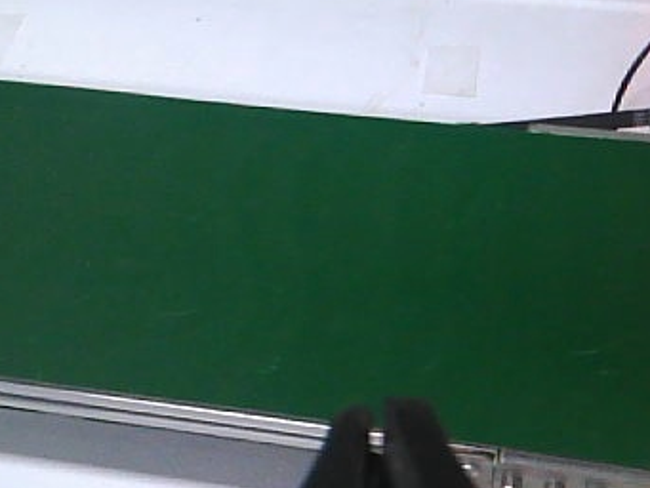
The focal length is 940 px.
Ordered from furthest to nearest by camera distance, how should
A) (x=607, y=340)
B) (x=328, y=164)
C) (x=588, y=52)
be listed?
1. (x=588, y=52)
2. (x=328, y=164)
3. (x=607, y=340)

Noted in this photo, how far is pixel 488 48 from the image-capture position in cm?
53.4

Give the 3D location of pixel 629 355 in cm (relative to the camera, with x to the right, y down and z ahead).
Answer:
(11.0, 4.0, 33.6)

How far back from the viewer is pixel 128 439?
394mm

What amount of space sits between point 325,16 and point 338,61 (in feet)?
0.132

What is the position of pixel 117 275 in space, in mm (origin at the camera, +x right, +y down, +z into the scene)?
(-82, 12, 375)

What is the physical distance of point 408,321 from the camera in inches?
13.88

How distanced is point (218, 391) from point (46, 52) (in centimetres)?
30.3

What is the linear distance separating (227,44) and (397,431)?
0.474 m

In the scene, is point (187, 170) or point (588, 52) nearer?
point (187, 170)

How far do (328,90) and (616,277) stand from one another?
22.5 centimetres

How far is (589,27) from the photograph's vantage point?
538 millimetres

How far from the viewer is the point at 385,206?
0.385m

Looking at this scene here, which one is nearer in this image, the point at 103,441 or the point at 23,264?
the point at 23,264

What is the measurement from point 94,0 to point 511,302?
1.177ft

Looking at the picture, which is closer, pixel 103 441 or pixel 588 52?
pixel 103 441

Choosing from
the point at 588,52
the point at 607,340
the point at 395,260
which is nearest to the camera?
the point at 607,340

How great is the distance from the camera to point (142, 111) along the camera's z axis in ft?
1.399

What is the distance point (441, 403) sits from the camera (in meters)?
0.332

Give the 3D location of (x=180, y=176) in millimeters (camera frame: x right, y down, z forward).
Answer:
(-62, -29, 403)

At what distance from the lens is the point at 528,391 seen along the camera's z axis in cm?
33.2

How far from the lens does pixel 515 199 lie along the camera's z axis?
0.382 meters

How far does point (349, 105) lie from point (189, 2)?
5.27 inches
